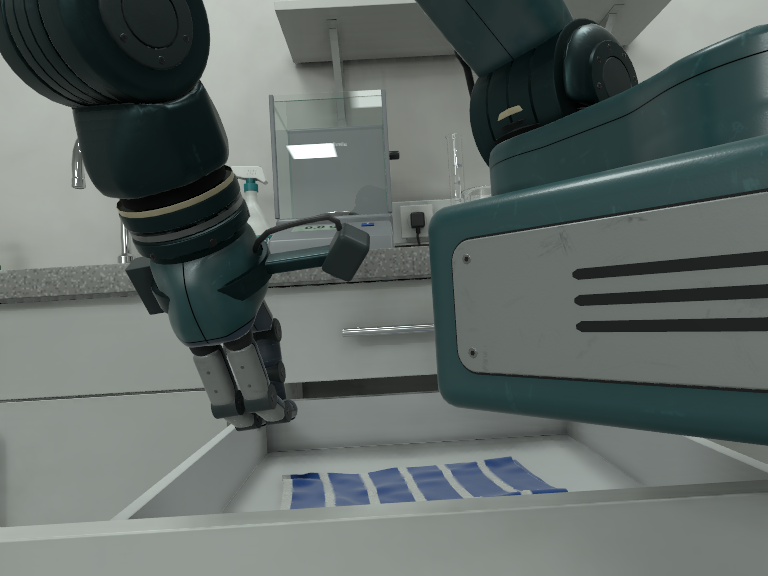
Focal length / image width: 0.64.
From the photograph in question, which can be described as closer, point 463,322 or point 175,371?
point 463,322

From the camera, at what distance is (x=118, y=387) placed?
73.0 centimetres

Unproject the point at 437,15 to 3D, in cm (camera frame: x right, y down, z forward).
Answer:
(3.9, -19.6, 36.1)

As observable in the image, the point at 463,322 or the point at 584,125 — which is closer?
the point at 463,322

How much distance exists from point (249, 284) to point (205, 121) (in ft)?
0.269

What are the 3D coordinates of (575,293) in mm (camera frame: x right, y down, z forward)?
(59, 2, 154)

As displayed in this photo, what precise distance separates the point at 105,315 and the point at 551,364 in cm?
73.5

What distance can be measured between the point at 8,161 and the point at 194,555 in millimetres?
1470

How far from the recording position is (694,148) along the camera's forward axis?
0.785 ft

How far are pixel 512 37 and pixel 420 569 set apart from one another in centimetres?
34.0

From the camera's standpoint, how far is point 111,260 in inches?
51.85

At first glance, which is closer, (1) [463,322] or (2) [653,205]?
(2) [653,205]

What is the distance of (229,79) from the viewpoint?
1.336m

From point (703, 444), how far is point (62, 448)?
0.805 m

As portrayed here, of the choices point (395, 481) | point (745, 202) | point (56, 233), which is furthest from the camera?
point (56, 233)

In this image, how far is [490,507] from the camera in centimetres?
26.1

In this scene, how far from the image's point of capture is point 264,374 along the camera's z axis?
0.927 ft

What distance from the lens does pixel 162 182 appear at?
0.221 metres

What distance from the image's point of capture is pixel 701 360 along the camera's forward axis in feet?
0.429

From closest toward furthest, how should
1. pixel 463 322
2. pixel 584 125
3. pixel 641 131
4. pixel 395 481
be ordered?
pixel 463 322, pixel 641 131, pixel 584 125, pixel 395 481

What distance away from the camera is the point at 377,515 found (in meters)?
0.260

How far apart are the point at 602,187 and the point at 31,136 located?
1.587m

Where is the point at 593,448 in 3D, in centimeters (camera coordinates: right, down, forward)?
(28.3, 21.7, 67.9)
